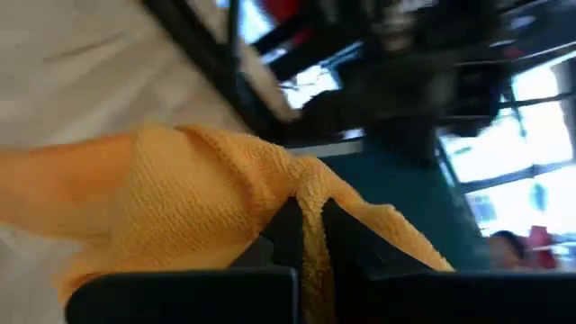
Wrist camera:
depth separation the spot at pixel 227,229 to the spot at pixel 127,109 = 8.1 inches
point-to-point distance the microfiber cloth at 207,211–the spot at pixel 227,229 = 0.4 inches
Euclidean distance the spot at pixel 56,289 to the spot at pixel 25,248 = 1.4 inches
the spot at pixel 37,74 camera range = 9.8 inches
